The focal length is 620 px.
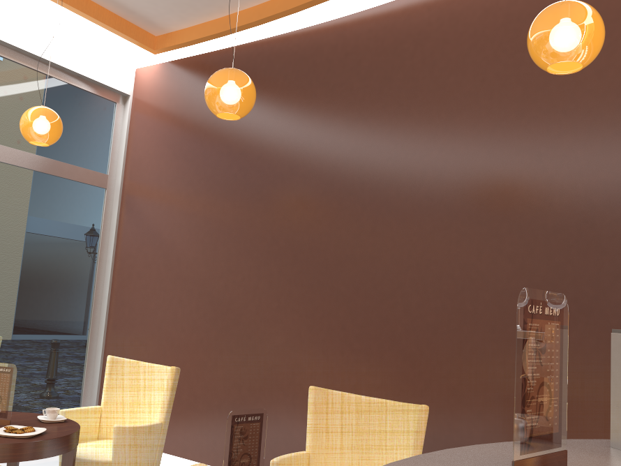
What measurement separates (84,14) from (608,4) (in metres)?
4.14

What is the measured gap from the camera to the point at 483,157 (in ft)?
13.1

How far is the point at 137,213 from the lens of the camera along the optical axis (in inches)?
239

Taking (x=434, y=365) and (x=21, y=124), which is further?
(x=21, y=124)

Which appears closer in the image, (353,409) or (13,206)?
(353,409)

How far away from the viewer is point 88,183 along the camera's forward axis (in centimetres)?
599

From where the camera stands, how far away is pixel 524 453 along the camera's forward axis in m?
1.37

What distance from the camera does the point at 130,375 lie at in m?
4.32

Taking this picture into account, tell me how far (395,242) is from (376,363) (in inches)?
33.7

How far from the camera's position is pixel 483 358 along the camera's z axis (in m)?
3.78

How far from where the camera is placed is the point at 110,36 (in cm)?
583

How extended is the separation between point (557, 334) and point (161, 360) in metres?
4.63

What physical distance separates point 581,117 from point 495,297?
115cm

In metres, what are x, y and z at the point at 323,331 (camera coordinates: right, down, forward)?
(0.10, 0.74, 4.66)

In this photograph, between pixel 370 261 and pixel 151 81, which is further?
pixel 151 81

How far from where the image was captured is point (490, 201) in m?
3.89

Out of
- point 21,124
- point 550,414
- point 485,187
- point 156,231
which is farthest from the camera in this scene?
point 156,231

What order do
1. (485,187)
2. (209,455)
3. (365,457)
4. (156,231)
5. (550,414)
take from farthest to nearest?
1. (156,231)
2. (209,455)
3. (485,187)
4. (365,457)
5. (550,414)

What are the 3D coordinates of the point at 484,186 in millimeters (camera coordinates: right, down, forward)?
(1099, -293, 3941)

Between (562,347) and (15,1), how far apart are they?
17.6 ft

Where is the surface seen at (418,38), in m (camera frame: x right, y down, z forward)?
(0.78, -1.41, 4.49)

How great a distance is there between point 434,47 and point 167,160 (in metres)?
2.81

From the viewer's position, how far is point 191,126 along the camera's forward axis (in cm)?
584
